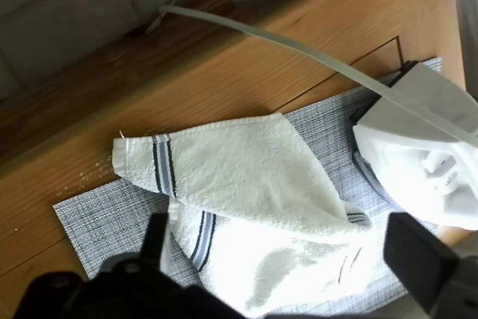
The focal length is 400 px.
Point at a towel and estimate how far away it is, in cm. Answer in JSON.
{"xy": [282, 249], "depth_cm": 45.6}
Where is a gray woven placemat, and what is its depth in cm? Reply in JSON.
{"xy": [104, 215], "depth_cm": 38.6}
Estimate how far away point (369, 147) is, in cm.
42.1
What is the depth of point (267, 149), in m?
0.400
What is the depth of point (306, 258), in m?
0.471
